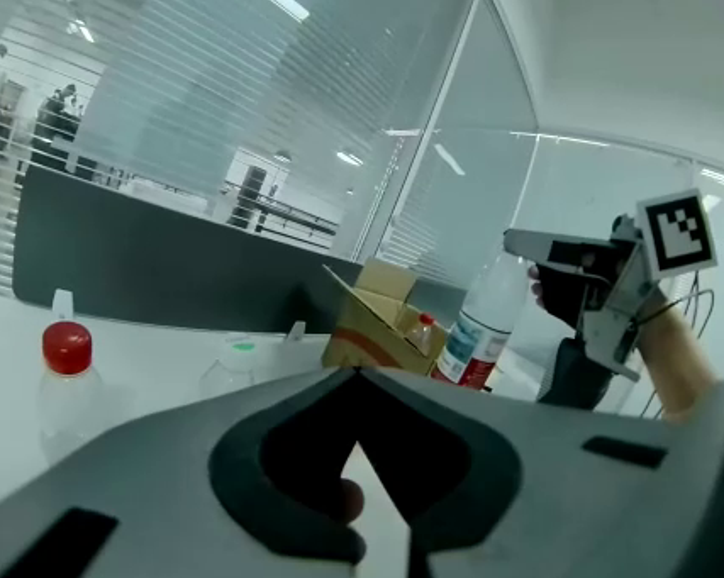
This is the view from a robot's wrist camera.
Prompt: What's the depth of the spot at pixel (465, 185) in this frame? (in meters) Answer in a sentence.
Response: The camera is 1.05 m from the spot at pixel (465, 185).

Prompt: Where along the depth axis is the spot at pixel (421, 258), counting from the camera? (in meters) Answer in a sentence.
Response: The spot at pixel (421, 258) sits about 1.04 m away.

Prompt: does the spot at pixel (243, 119) exceed 0.87 m in distance from the camera
True or false?
Response: False.

